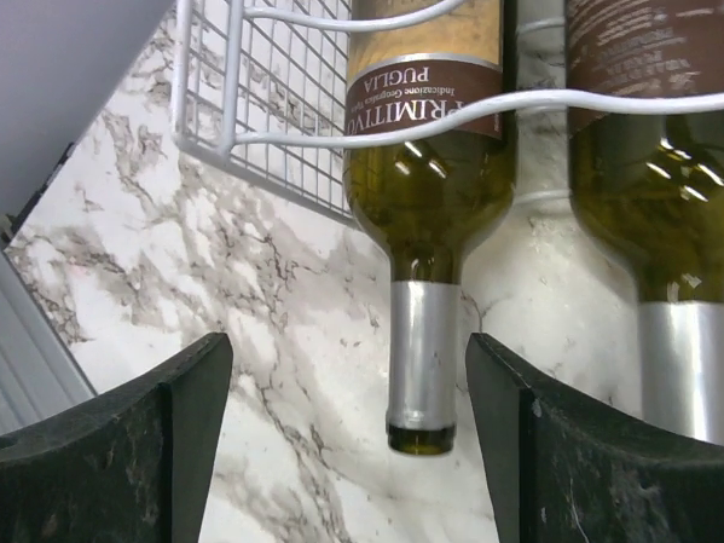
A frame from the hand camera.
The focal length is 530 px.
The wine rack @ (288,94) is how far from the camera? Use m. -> 0.291 m
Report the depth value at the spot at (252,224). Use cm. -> 31.4 cm
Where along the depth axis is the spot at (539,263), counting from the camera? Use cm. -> 24.7 cm
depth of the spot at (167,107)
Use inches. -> 13.9 in
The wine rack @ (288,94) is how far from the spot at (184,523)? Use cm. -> 23.5 cm
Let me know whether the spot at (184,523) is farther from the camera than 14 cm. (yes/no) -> no
